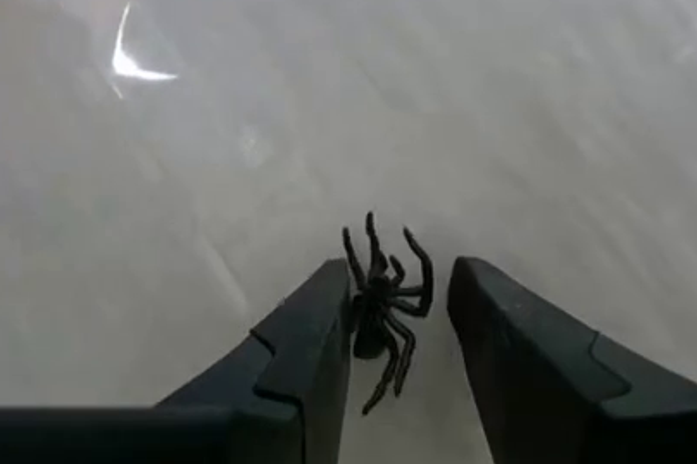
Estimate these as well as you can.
Q1. How far is the black spider seen at <385, 299> from where the fingertips are? I need it in mm. Don't use digits.
A1. six millimetres

